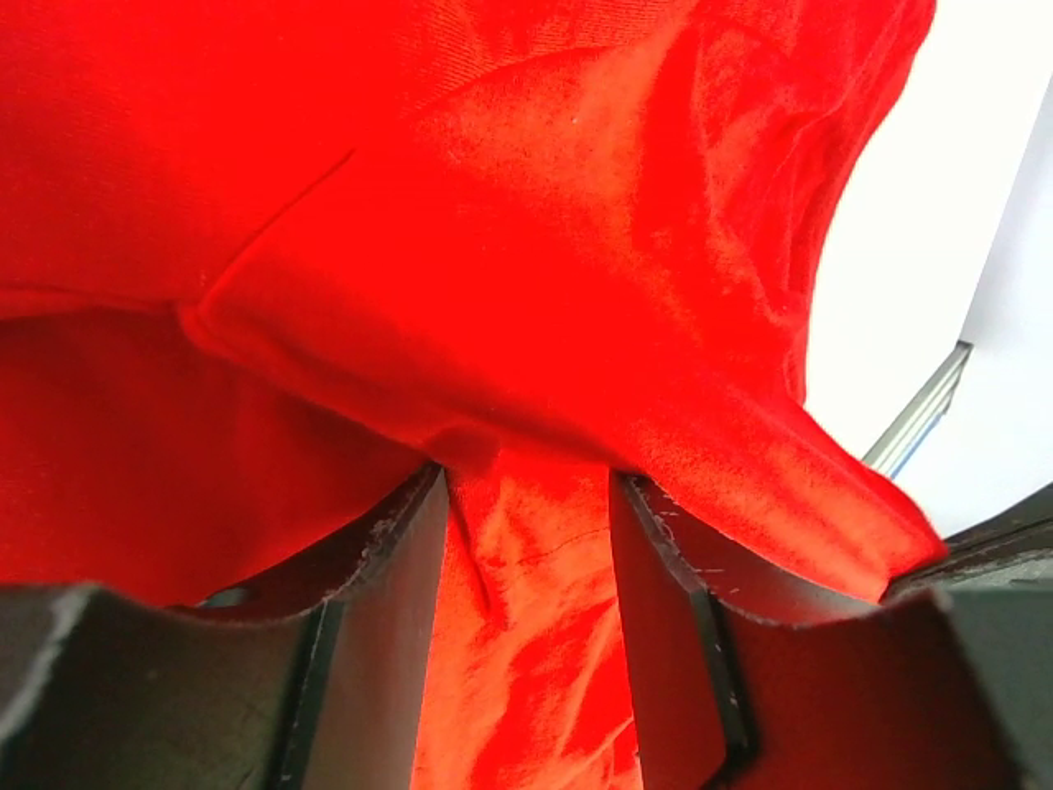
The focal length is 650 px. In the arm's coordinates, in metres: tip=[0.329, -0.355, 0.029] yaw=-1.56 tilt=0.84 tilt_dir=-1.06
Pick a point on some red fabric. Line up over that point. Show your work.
Red fabric: at (326, 246)
Where the gripper would land: (484, 448)
Offset right in the picture ~ -0.029 m
Offset up in the picture ~ 0.055 m
Picture right, in the arm's axes = (cos(yaw), sin(yaw)) = (cos(-1.56), sin(-1.56)) = (0.011, -1.000)
Picture up, in the arm's axes = (-sin(yaw), cos(yaw)) = (1.000, 0.011)
Move = offset right * picture right + offset up * picture up = -0.029 * (0.011, -1.000) + 0.055 * (1.000, 0.011) = (0.055, 0.030) m
Goal = tip + move = (0.329, -0.355) + (0.055, 0.030) = (0.384, -0.325) m
Distance to move = sqrt(0.055**2 + 0.030**2) = 0.063 m
Already lined up (within 0.02 m)? 0.063 >= 0.02, so no
